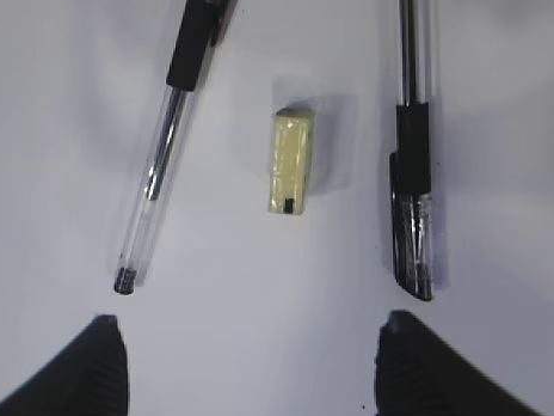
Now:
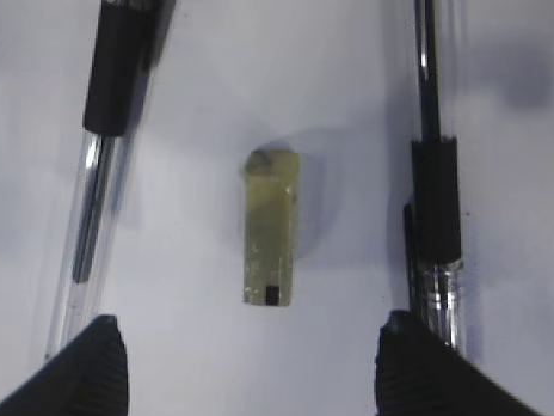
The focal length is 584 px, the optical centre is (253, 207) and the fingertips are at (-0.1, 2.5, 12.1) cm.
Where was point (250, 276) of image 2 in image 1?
[274, 192]
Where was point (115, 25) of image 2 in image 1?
[195, 13]
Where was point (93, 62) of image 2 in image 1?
[178, 38]
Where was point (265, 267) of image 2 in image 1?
[285, 185]
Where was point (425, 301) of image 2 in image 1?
[403, 227]
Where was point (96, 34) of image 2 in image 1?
[182, 18]
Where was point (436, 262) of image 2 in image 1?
[412, 194]
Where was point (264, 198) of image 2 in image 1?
[287, 134]
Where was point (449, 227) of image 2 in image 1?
[422, 168]
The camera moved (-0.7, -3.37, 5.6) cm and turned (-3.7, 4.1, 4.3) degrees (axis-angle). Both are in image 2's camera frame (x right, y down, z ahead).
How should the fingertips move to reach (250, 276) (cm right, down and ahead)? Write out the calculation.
Match in image 1: (274, 192)
Lens distortion: small
Corrected for the turn = (274, 192) rotated by (3.7, -4.1, -4.3) degrees = (230, 154)
Disparity in y = 154 - 276 = -122 px
Pixels from centre = 154 - 207 = -53 px
Depth = (focal length * move down - pixels from centre * move ahead) / disparity = (584 * (-3.37) - (-53) * 5.6) / (-122) = (-1968.08 - (-296.8)) / (-122) = -1671.28 / (-122) = 13.7 cm
Right of the camera = (x - centre x) * depth / focal length = (250 - 253) * 13.7 / 584 = -0.1 cm
Down from the camera = (y - centre y) * depth / focal length = (276 - 207) * 13.7 / 584 = 1.6 cm
Offset = (right, down, depth) - fingertips = (-0.1, 1.6, 13.7) - (-0.1, 2.5, 12.1) = (0.0, -0.9, 1.6) cm
Is that point where the fingertips would close? no
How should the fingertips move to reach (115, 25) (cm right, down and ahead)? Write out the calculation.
Match in image 1: (195, 13)
Lens distortion: small
Corrected for the turn = (195, 13) rotated by (3.7, -4.1, -4.3) degrees = (134, -25)
Disparity in y = -25 - 25 = -50 px
Pixels from centre = -25 - 207 = -232 px
Depth = (focal length * move down - pixels from centre * move ahead) / disparity = (584 * (-3.37) - (-232) * 5.6) / (-50) = (-1968.08 - (-1299.2)) / (-50) = -668.88 / (-50) = 13.4 cm
Right of the camera = (x - centre x) * depth / focal length = (115 - 253) * 13.4 / 584 = -3.2 cm
Down from the camera = (y - centre y) * depth / focal length = (25 - 207) * 13.4 / 584 = -4.2 cm
Offset = (right, down, depth) - fingertips = (-3.2, -4.2, 13.4) - (-0.1, 2.5, 12.1) = (-3.1, -6.7, 1.3) cm
Is that point where the fingertips would close? no
